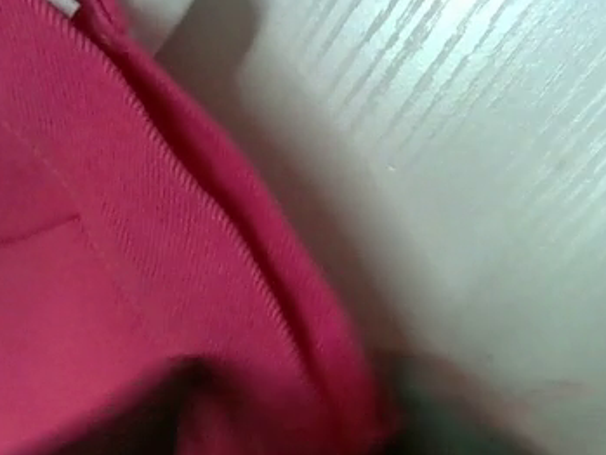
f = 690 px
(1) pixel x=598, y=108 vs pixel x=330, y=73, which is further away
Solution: Pixel x=330, y=73.
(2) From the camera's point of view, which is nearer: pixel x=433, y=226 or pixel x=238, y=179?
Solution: Pixel x=238, y=179.
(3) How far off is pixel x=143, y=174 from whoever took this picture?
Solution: 13.5 cm.
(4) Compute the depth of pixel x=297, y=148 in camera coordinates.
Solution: 16.2 cm.
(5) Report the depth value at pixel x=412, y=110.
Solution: 14.9 cm.
